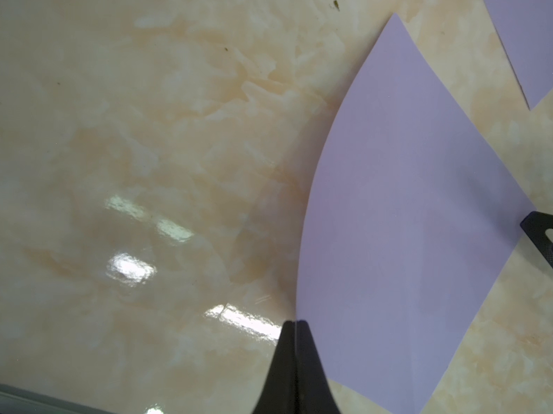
Input: Is the point at (49,312) at less than 9 centimetres from the camera?
Output: Nope.
Input: How much distance separates the camera from the point at (530,155)?
Output: The point at (530,155) sits about 17.8 centimetres away.
Input: whats closer to the camera the point at (532,26) or the point at (548,395)
Output: Pretty sure it's the point at (532,26).
Input: In terms of distance from the camera, does the point at (266,288) exceed the point at (505,319)?
Output: Nope.
Input: please estimate depth for the point at (475,236)
Output: The depth is 17.2 centimetres.
Input: how far the point at (505,319) from the point at (475,236)
Output: Best guess: 8.3 centimetres.
